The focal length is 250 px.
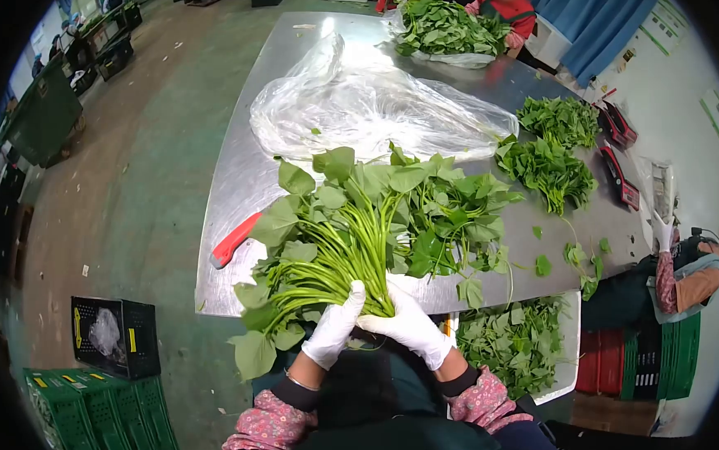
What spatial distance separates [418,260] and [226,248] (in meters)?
0.368

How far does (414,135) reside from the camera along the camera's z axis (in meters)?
0.610

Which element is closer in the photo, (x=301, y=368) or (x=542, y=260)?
(x=301, y=368)

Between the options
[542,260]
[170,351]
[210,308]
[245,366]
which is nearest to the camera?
[245,366]

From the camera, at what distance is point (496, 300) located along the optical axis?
491 mm

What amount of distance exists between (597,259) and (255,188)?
1028mm

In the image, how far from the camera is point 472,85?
36.03 inches

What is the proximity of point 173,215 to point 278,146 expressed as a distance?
1.114 meters

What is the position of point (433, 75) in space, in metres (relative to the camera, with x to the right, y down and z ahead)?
(0.281, -0.581, 0.830)

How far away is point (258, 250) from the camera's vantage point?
0.470 m

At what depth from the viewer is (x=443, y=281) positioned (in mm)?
490

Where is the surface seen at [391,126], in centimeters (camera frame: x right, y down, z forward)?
(8.0, -24.9, 60.1)

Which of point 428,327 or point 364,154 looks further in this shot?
point 364,154

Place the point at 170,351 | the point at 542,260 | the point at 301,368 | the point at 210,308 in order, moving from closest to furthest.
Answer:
the point at 301,368 → the point at 210,308 → the point at 542,260 → the point at 170,351

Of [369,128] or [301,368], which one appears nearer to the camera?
[301,368]

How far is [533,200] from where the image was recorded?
0.639 meters

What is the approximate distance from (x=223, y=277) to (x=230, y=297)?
42 mm

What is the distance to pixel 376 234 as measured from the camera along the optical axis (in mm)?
335

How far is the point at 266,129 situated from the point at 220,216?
219mm

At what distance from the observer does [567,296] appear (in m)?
0.719

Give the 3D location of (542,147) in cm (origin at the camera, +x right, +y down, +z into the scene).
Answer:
(53.0, -23.2, 57.0)

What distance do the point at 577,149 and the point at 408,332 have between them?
1.241 meters

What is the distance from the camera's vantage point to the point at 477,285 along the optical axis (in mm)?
483
